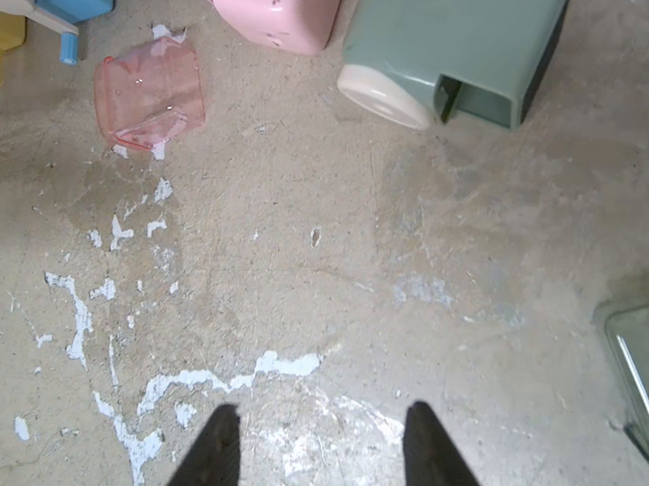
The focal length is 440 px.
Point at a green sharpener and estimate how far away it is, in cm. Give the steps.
Position in the image: (453, 29)
Edges: (347, 31), (557, 36)
Size in pixels = √((557 − 347)² + (36 − 31)²) = 210 px
Actual size ≈ 8.3 cm
Distance = focal length × actual size ÷ size in pixels = 440 × 8.3 ÷ 210 = 17.4 cm
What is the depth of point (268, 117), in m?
0.267
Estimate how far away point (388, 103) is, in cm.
18.9
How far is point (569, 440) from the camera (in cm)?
19.2
